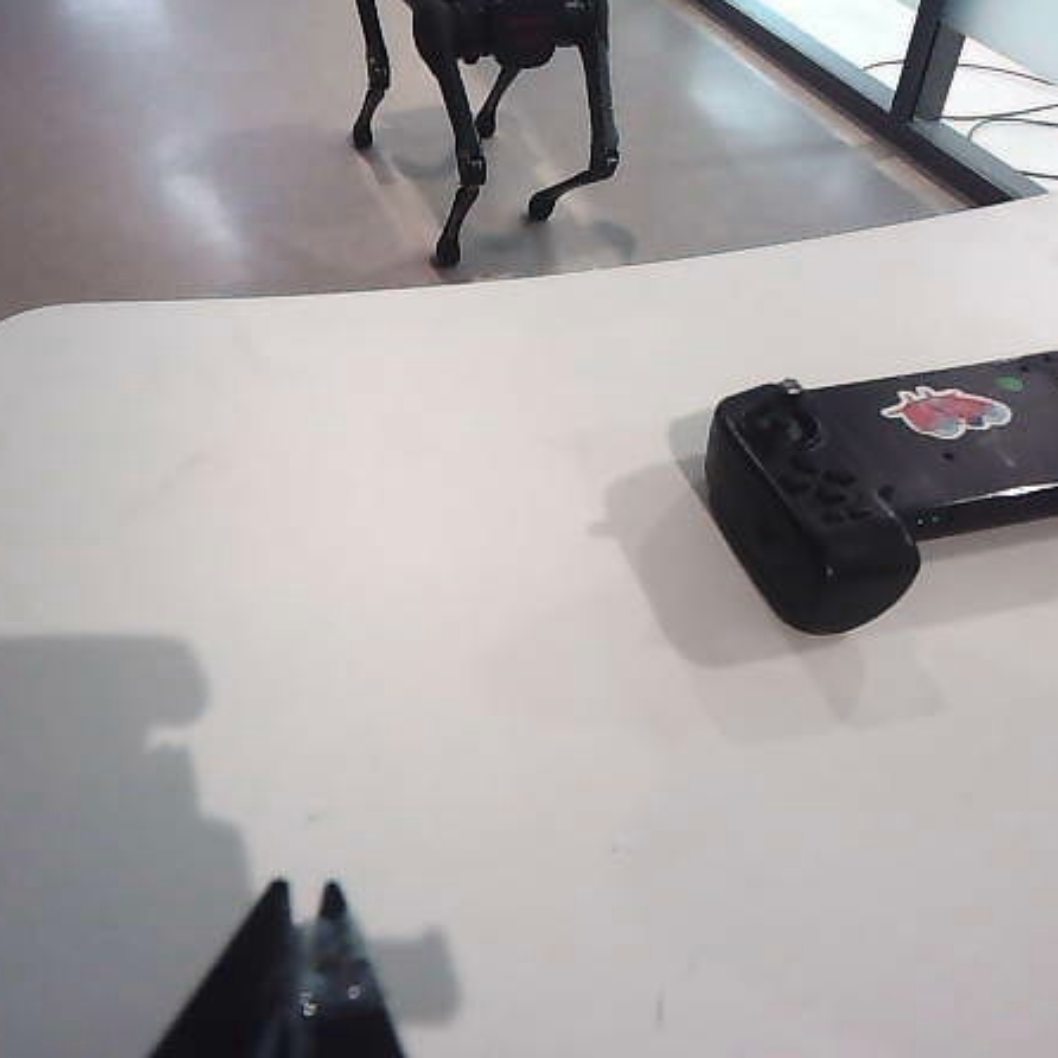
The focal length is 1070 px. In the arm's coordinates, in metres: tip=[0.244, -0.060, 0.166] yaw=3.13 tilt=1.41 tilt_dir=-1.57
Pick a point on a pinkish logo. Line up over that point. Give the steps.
Pinkish logo: pixel (945, 411)
Going straight down, the gripper lands: below the picture
Gap right in the picture: about 0.217 m
Gap up in the picture: about 0.324 m
Picture right, in the arm's axes = (cos(yaw), sin(yaw)) = (cos(3.13), sin(3.13)) = (-1.000, 0.012)
Picture up, in the arm's axes = (-sin(yaw), cos(yaw)) = (-0.012, -1.000)
Move = gap right * picture right + gap up * picture up = 0.217 * (-1.000, 0.012) + 0.324 * (-0.012, -1.000) = (-0.221, -0.321) m
Goal = tip + move = (0.244, -0.060) + (-0.221, -0.321) = (0.023, -0.381) m
Distance to move = sqrt((-0.221)^2 + (-0.321)^2) = 0.390 m
Lined up before the move (within 0.02 m)? 0.390 >= 0.02, so no
